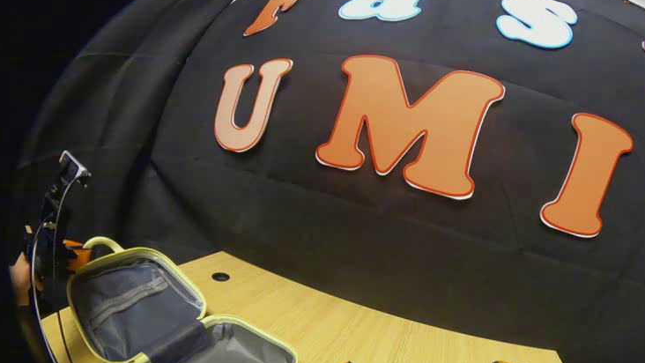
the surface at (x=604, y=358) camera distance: 30.7 cm
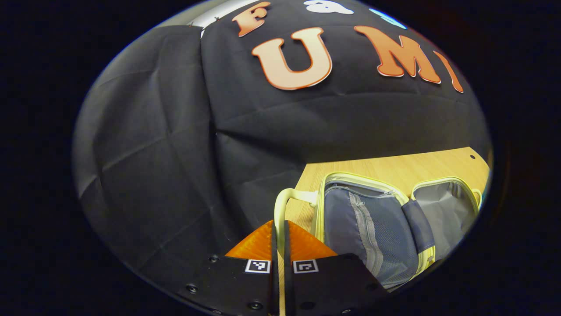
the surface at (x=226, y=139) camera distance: 56.4 cm
